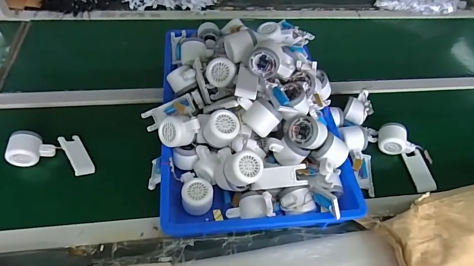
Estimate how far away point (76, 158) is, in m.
0.658
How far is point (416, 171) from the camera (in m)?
0.702
